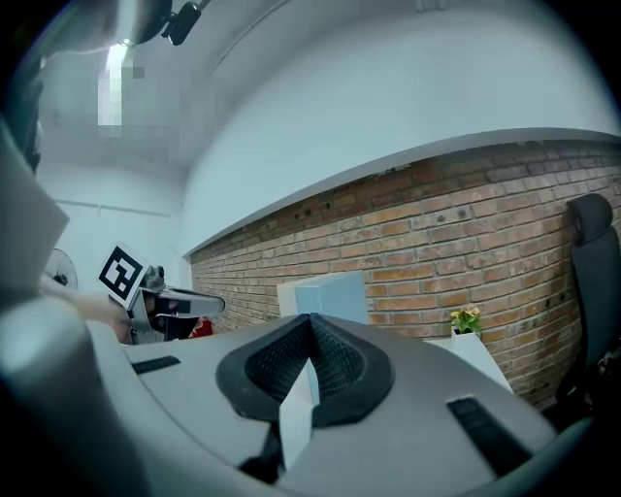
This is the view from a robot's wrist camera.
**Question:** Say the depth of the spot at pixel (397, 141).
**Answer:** about 39.5 cm

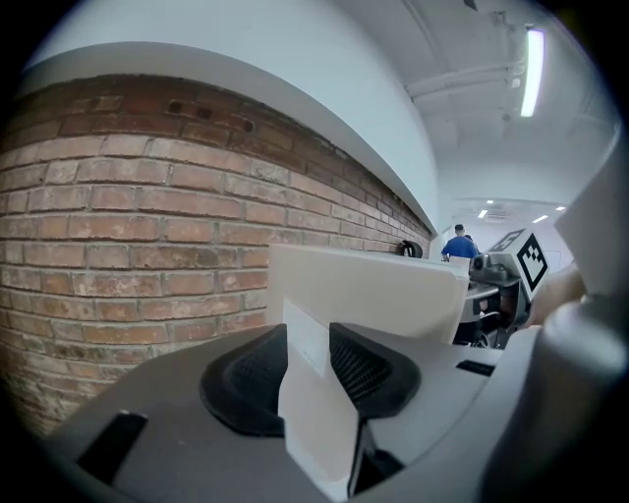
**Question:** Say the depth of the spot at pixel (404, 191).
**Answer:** about 74.8 cm

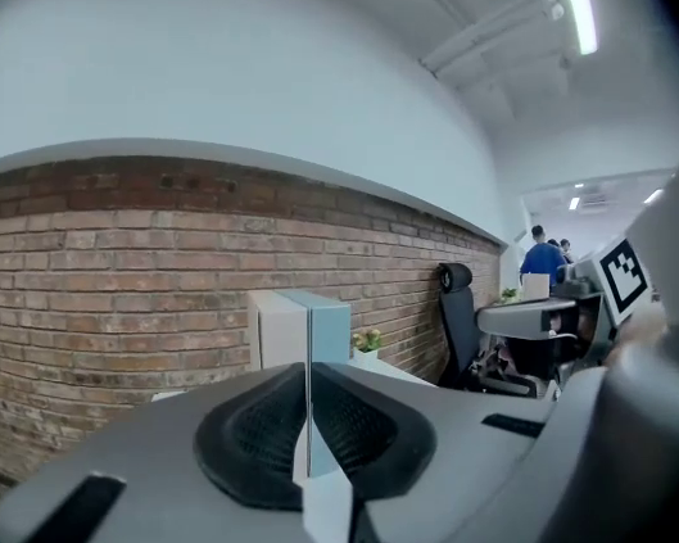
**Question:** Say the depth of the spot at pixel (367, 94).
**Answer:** about 66.3 cm

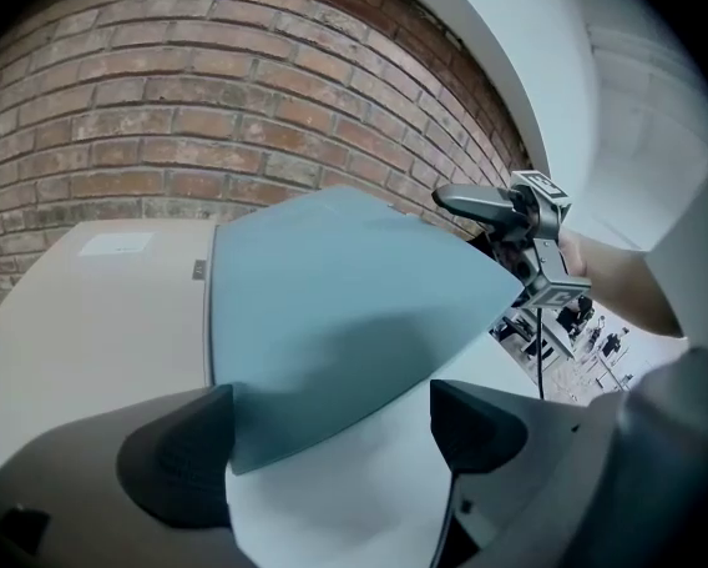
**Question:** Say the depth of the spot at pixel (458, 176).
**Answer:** about 57.3 cm

